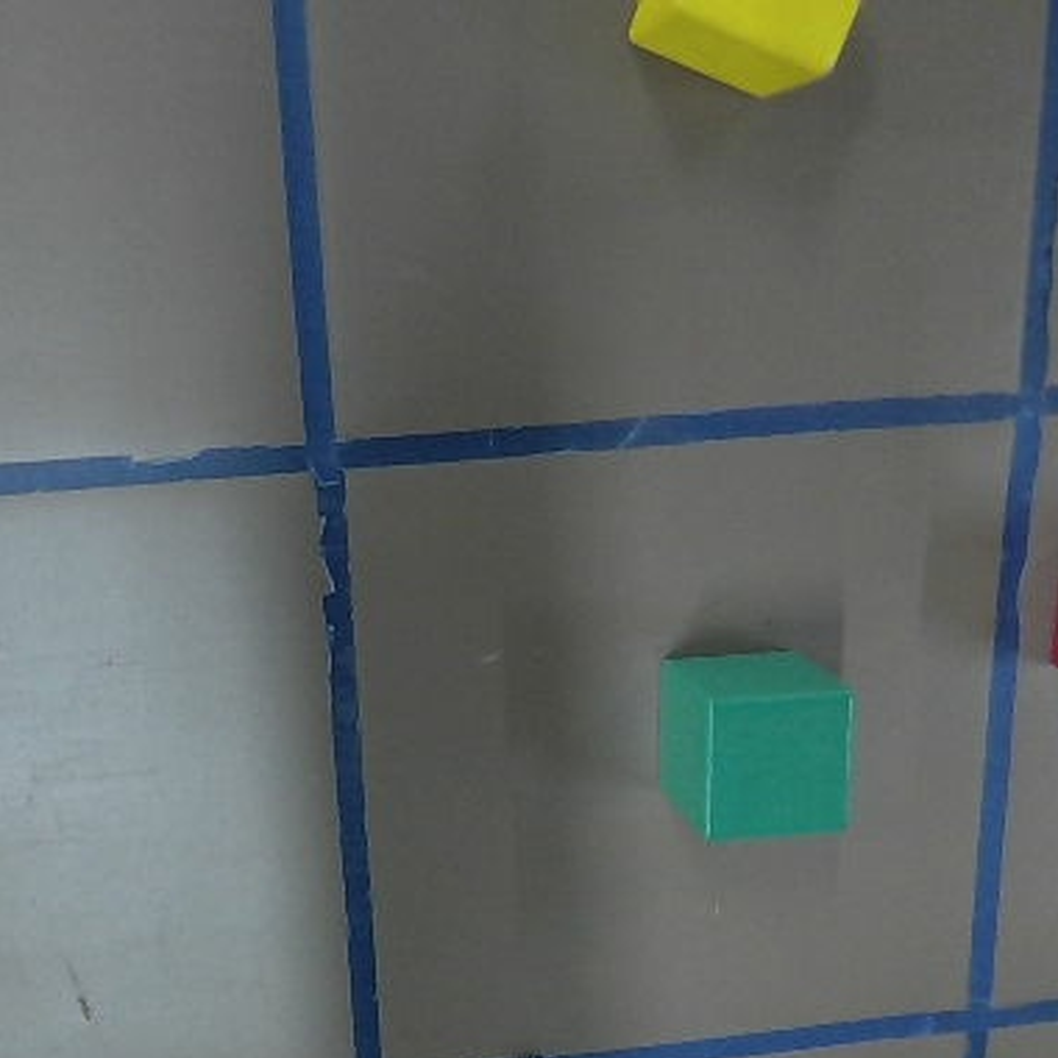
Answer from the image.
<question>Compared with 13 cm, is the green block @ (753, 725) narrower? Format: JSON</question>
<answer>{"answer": true}</answer>
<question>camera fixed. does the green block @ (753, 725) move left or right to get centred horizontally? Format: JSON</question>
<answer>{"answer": "left"}</answer>
